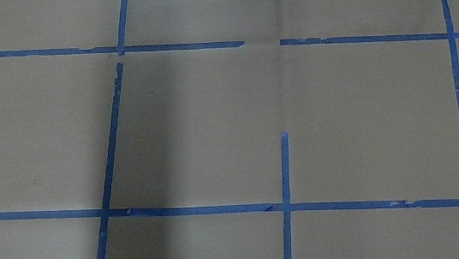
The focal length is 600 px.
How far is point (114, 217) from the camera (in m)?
0.795
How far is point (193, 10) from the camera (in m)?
0.914
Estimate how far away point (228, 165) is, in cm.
81.0
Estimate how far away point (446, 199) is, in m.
0.777
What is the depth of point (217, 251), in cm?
76.8
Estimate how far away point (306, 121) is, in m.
0.832
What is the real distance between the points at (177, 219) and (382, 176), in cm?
27.7
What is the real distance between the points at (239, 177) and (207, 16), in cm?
25.1
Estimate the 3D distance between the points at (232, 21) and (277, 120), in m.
0.172
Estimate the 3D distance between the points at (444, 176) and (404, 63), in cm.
16.8
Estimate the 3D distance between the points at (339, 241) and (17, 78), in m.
0.517
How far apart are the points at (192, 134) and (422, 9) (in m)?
0.386
